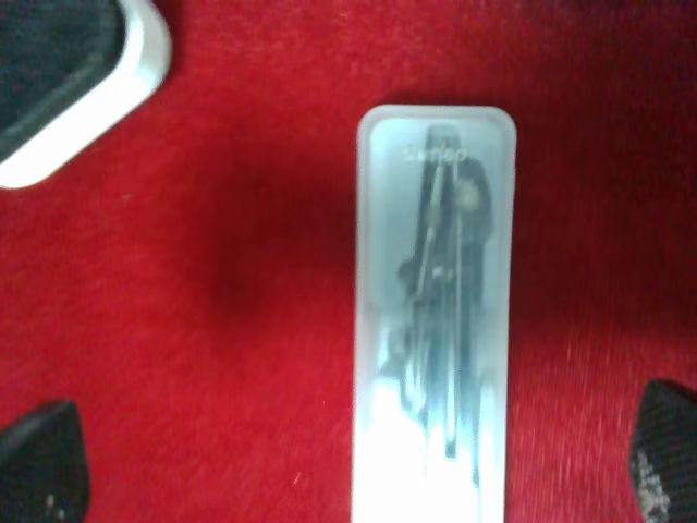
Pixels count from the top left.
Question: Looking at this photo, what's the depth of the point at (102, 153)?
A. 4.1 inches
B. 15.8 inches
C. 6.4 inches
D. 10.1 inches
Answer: C

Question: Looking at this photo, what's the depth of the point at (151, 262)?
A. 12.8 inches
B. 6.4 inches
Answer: B

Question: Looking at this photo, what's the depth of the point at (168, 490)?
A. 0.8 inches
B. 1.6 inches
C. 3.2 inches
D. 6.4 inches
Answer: D

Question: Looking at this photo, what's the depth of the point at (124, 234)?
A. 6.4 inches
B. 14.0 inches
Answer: A

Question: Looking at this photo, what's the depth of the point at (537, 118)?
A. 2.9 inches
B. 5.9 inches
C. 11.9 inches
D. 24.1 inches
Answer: B

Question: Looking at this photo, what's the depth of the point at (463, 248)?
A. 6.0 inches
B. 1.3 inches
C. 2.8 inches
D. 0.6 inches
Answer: A

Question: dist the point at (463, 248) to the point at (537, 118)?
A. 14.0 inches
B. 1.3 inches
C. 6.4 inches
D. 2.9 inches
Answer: B

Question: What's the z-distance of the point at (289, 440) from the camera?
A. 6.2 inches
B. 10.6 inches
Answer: A

